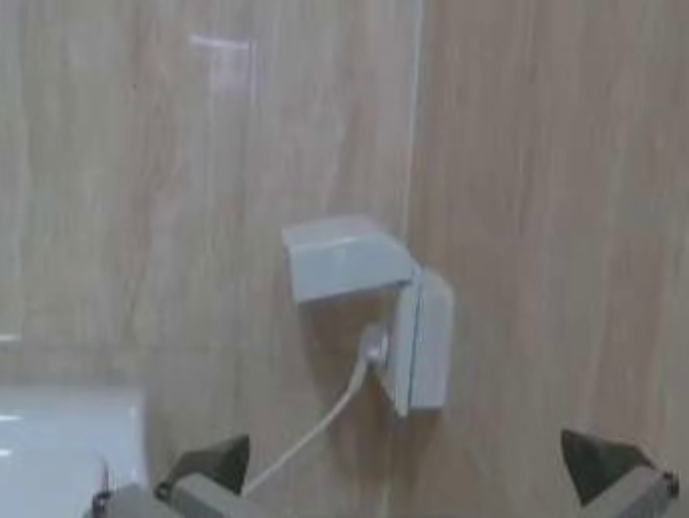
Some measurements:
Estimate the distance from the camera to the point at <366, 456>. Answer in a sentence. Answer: It's roughly 23.6 inches from the lens.
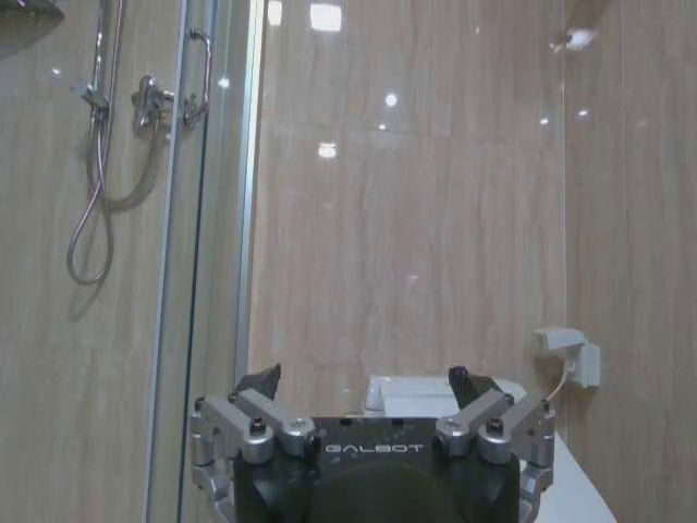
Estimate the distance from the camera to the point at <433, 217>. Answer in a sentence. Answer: It's roughly 40.4 inches from the lens.
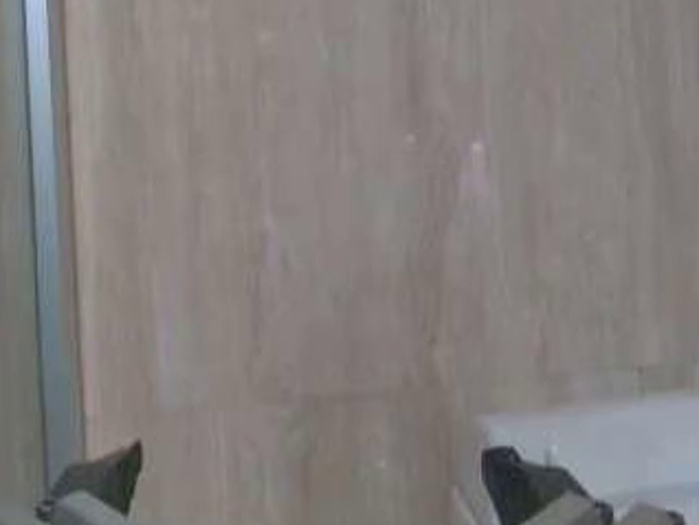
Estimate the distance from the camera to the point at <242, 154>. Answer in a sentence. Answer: It's roughly 24.1 inches from the lens.
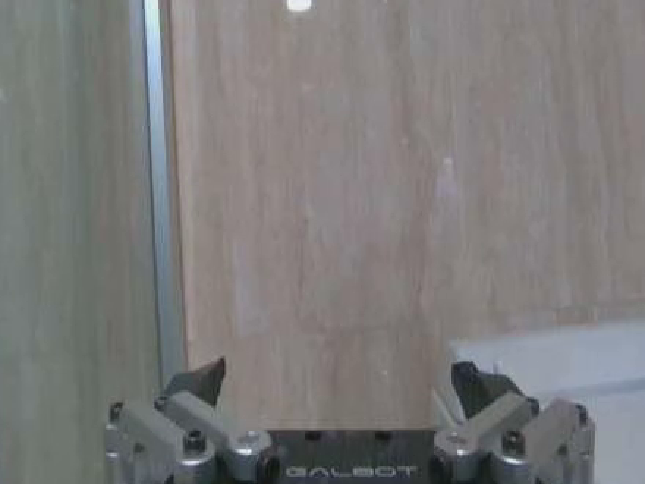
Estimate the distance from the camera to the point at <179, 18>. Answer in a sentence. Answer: It's roughly 25.0 inches from the lens.
